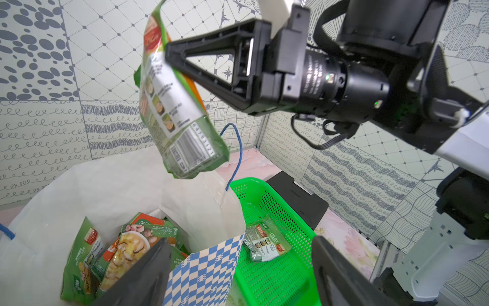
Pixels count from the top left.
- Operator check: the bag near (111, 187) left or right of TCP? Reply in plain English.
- The bag near (111, 187) lies to the gripper's left.
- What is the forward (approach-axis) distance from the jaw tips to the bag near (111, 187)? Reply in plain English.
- The axial distance from the jaws to the bag near (111, 187) is 20.6 cm.
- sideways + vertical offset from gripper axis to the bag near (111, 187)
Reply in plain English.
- The sideways and vertical offset from the gripper's axis to the bag near (111, 187) is 25.5 cm to the left and 12.7 cm down.
